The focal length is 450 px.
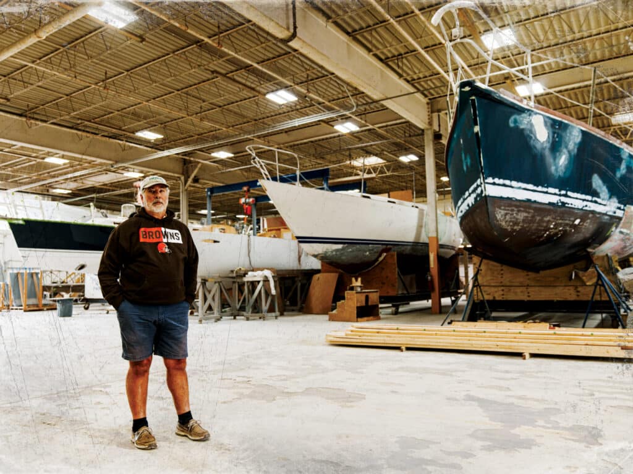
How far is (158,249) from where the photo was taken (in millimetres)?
2160

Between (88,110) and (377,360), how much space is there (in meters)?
11.2

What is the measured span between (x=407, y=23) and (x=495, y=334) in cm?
588

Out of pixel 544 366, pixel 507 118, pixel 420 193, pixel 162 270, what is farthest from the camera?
pixel 420 193

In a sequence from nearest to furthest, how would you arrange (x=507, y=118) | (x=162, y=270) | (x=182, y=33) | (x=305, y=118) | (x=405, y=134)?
(x=162, y=270) < (x=507, y=118) < (x=182, y=33) < (x=305, y=118) < (x=405, y=134)

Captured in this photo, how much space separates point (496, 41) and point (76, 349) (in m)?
8.36

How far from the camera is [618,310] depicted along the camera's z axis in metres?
5.03

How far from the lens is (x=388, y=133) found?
14008 millimetres

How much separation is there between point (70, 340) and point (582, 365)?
19.7ft

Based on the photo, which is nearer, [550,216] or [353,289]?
[550,216]

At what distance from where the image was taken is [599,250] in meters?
5.84

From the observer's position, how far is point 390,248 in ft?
32.6

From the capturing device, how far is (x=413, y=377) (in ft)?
11.2

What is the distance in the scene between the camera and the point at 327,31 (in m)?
7.71

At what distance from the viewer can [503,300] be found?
626 cm

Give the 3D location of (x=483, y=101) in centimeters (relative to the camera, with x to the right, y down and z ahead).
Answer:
(180, -146, 479)

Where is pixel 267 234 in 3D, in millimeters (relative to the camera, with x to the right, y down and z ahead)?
(-1280, -56, 11625)

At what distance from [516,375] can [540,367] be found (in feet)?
1.36

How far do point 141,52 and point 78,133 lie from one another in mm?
5572

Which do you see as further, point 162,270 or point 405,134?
point 405,134

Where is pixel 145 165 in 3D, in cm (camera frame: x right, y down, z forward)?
(-587, -247, 1533)

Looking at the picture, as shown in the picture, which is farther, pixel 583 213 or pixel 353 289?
pixel 353 289

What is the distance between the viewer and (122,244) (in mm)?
2109
